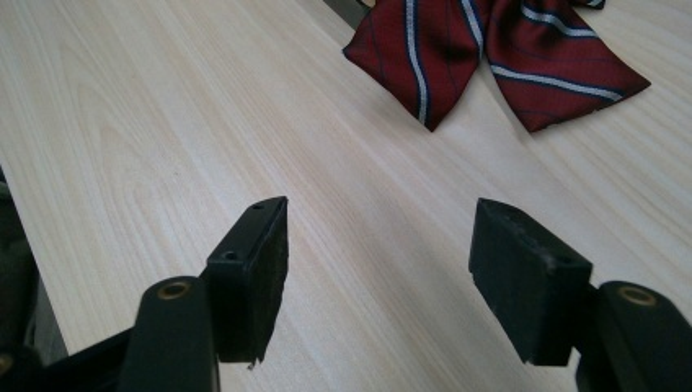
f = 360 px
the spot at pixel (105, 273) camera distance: 19.3 centimetres
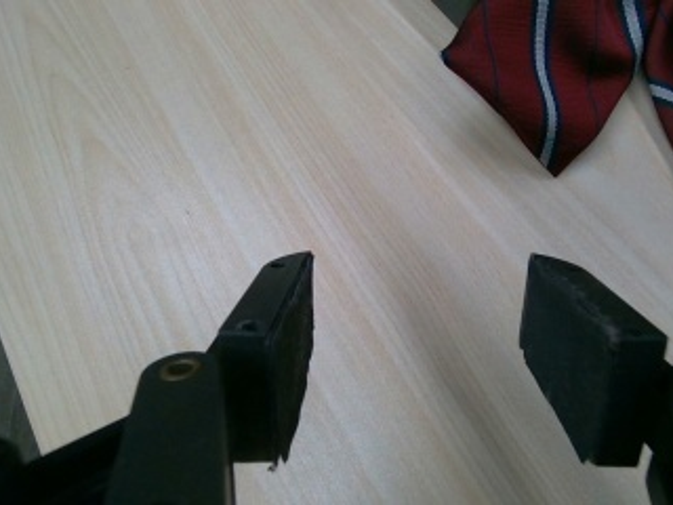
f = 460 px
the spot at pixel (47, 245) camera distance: 20.8 centimetres
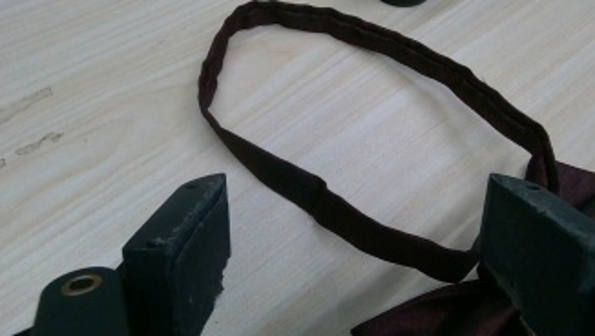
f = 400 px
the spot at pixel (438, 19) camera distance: 21.3 centimetres
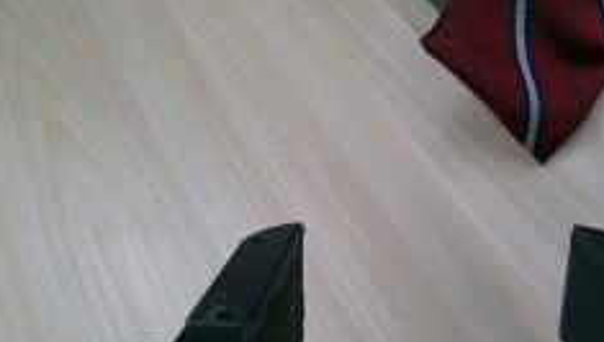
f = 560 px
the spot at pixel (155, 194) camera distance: 22.8 centimetres
